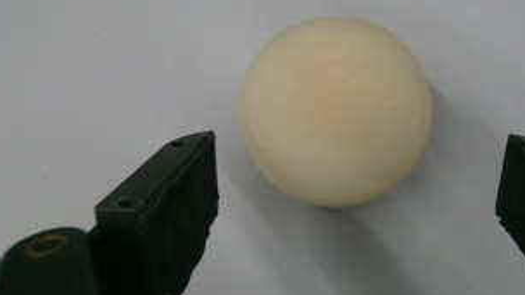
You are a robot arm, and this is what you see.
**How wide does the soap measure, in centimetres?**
6.3 centimetres

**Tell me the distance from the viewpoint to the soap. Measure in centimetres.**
11.7 centimetres

